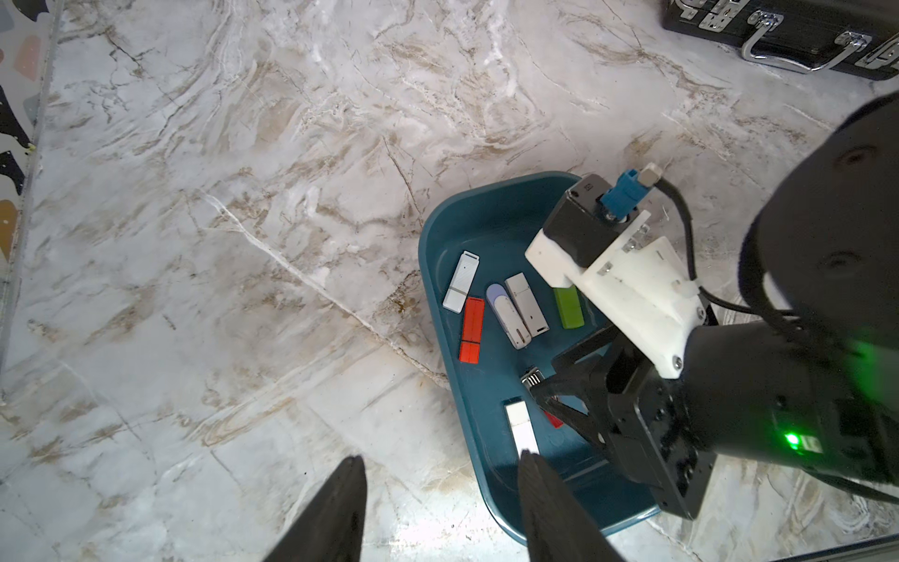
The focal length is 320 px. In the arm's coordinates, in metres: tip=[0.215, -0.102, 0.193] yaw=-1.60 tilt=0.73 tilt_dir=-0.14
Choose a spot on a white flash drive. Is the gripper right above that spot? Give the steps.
White flash drive: pixel (516, 284)
Where the gripper would land: (424, 408)
Gap right in the image ≈ 0.084 m
Gap up in the image ≈ 0.102 m
Image right, in the arm's axes = (cos(yaw), sin(yaw)) = (cos(-1.60), sin(-1.60)) = (-0.029, -1.000)
Image up, in the arm's axes = (-sin(yaw), cos(yaw)) = (1.000, -0.029)
Move = gap right × image right + gap up × image up = 0.084 × (-0.029, -1.000) + 0.102 × (1.000, -0.029) = (0.100, -0.087) m
Target = tip + move = (0.215, -0.102) + (0.100, -0.087) = (0.315, -0.189) m
Distance to move = √(0.100² + (-0.087)²) = 0.133 m
Lined up (within 0.02 m)? 0.133 ≥ 0.02, so no
